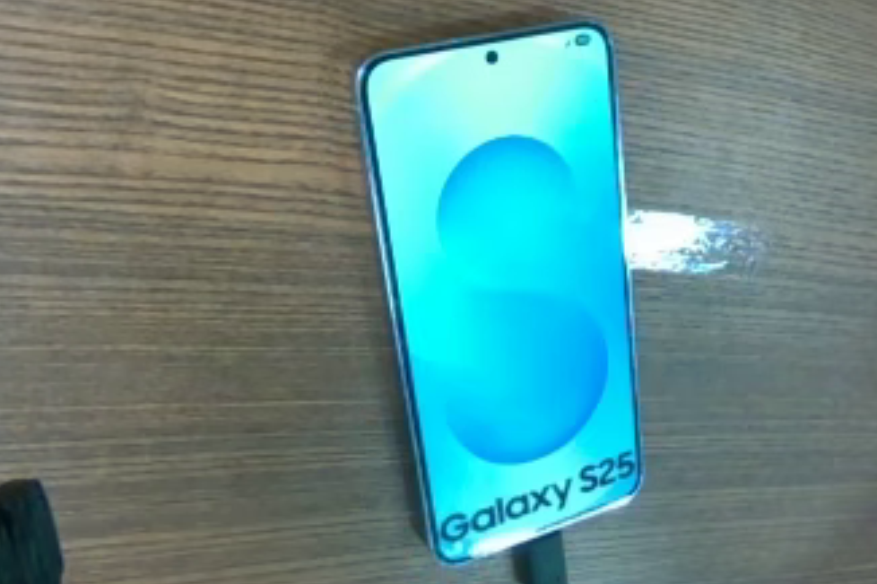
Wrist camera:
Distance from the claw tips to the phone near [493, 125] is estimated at 14.0 cm.
